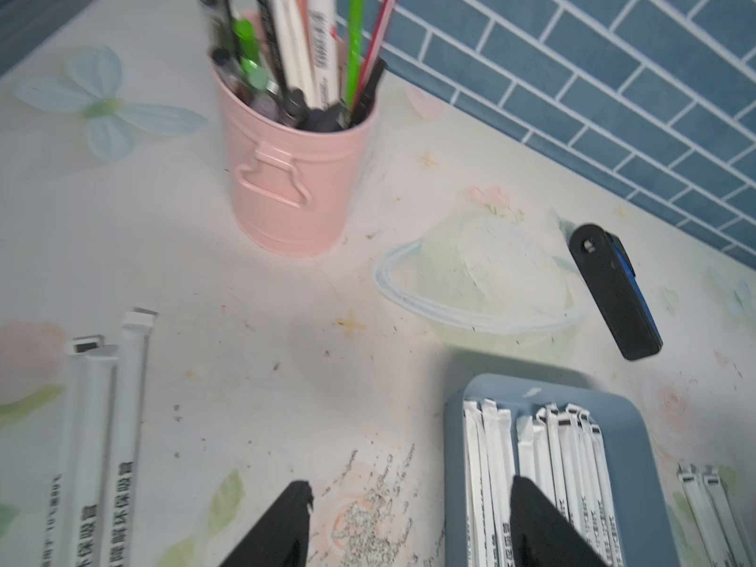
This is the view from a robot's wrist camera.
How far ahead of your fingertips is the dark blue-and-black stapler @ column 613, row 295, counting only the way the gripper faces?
It's 27 cm.
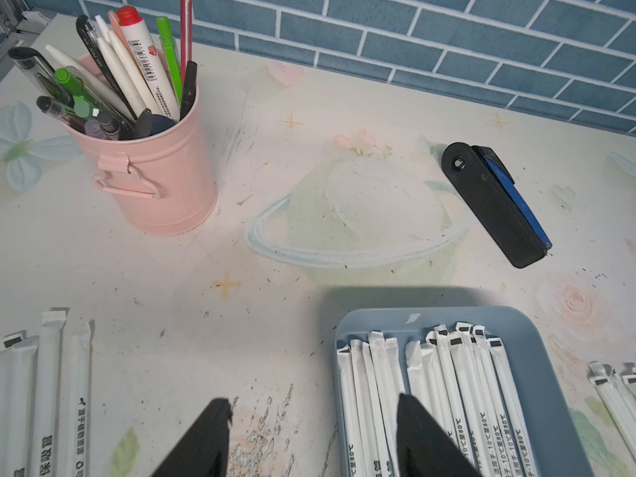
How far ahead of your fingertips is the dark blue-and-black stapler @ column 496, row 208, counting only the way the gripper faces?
It's 25 cm.
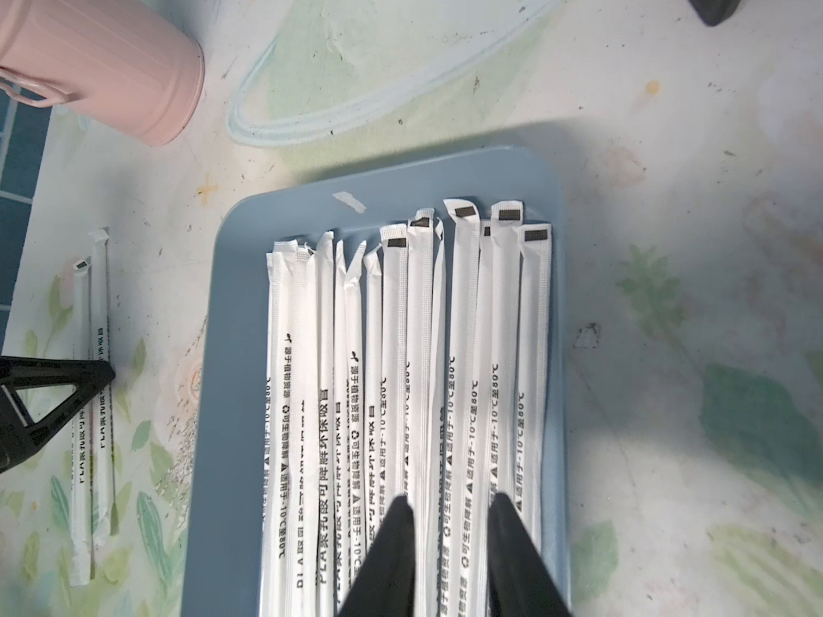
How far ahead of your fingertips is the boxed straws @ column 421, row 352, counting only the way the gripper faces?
It's 9 cm.
